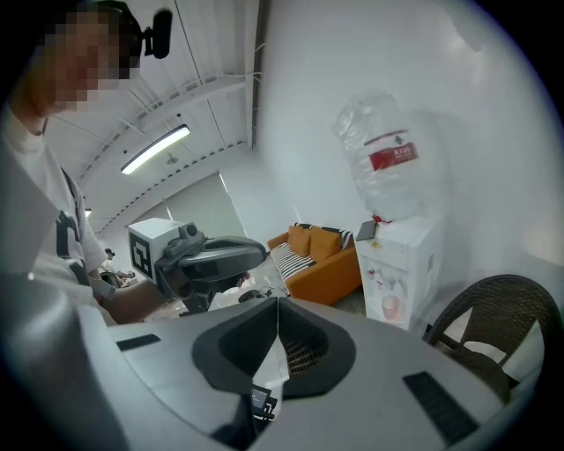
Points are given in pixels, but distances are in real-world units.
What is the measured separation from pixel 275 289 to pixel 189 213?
9.613 ft

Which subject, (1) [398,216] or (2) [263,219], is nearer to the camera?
(1) [398,216]

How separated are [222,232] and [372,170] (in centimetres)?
343.0

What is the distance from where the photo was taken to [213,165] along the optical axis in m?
3.01

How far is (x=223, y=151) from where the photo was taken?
300.8cm

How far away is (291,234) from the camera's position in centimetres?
228.6

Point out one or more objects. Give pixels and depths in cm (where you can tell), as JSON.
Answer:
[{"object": "pink cup", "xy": [391, 306], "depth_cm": 45.2}, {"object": "water dispenser", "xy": [399, 264]}]

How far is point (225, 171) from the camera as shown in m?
3.08

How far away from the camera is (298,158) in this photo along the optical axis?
145.1cm

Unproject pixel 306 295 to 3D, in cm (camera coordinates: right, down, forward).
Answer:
(20.6, 51.5, 98.7)

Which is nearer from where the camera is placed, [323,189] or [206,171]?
[323,189]

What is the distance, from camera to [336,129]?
417mm

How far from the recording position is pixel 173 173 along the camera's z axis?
2780mm

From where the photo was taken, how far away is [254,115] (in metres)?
2.02

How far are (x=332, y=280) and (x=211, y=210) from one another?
3216mm

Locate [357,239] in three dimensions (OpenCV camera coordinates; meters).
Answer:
(0.305, 0.034, 0.484)

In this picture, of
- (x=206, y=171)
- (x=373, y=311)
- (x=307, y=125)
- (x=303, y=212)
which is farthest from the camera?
(x=206, y=171)

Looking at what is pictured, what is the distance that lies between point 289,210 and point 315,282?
1.94 m
